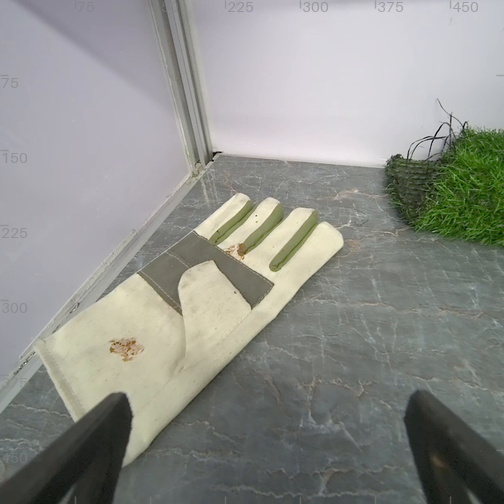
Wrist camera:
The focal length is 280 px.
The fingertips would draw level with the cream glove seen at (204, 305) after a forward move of 128 millimeters.
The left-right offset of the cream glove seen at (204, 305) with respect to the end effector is 48 millimeters left.
